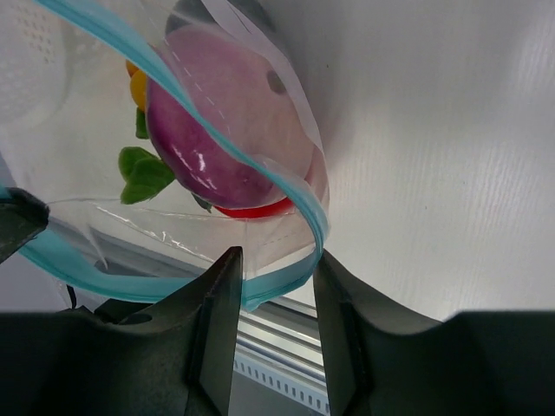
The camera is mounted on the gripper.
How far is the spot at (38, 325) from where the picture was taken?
3.4 cm

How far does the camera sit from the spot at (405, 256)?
25.0 cm

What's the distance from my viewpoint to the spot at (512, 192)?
19.4 cm

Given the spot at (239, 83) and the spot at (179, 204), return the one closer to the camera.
the spot at (239, 83)

